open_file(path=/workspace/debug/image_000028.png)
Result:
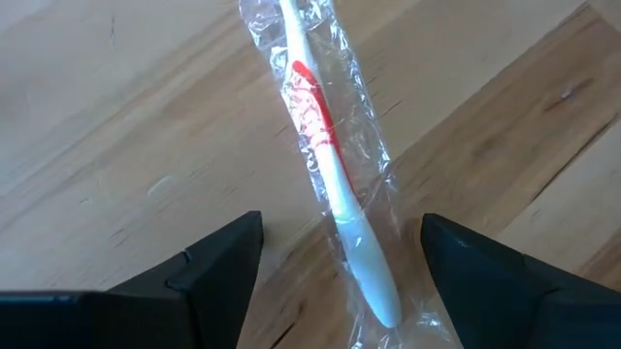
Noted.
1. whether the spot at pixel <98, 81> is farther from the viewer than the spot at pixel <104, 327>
yes
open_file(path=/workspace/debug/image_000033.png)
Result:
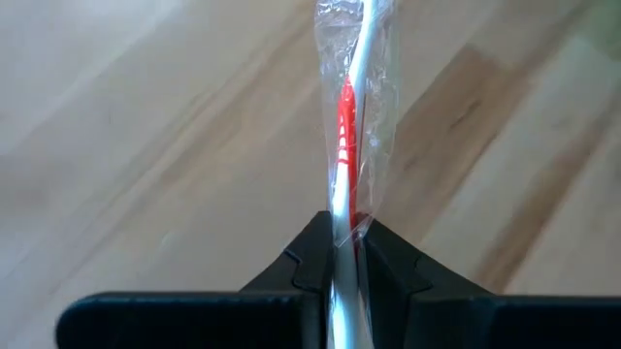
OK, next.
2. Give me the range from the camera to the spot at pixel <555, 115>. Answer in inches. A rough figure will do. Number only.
7
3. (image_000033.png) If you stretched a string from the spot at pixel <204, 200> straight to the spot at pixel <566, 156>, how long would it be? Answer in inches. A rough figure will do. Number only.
7
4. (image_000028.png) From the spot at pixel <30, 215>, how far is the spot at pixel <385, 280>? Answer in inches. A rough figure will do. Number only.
5
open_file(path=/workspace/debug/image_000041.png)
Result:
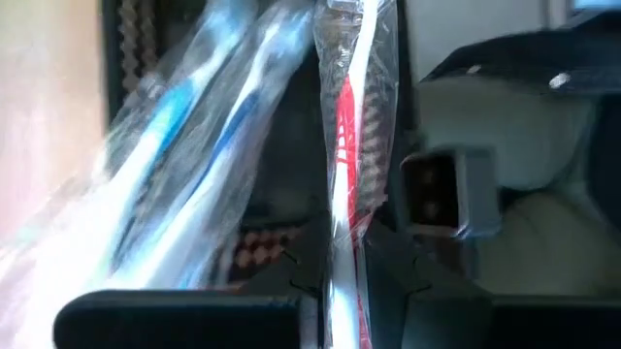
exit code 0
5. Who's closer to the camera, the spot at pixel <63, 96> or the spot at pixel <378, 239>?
spot at pixel <378, 239>
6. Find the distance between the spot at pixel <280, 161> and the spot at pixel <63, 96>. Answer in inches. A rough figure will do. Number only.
4
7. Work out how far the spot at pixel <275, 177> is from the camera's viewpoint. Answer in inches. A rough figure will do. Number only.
7
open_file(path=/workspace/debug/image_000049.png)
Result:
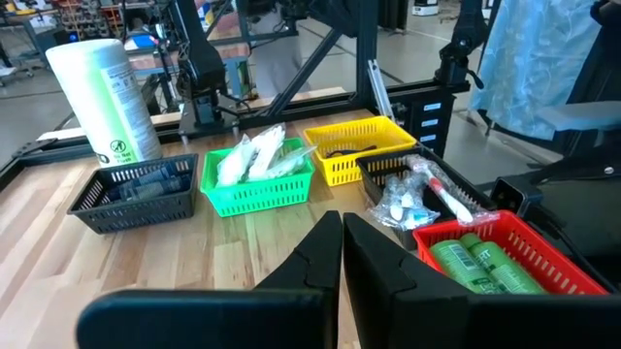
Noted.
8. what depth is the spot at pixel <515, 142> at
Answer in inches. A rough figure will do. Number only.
89
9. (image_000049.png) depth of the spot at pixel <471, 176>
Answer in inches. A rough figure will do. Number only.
76
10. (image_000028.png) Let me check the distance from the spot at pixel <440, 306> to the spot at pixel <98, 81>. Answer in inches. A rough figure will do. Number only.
6
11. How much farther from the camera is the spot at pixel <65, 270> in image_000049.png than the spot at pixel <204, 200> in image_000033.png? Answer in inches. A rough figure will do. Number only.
9
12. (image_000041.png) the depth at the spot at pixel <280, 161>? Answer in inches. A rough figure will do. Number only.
7
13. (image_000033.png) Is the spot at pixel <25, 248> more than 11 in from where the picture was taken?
no
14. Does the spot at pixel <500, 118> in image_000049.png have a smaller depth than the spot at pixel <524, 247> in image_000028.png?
no
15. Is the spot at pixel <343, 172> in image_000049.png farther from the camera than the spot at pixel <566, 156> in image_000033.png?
yes
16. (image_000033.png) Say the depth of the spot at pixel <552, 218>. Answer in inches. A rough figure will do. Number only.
6
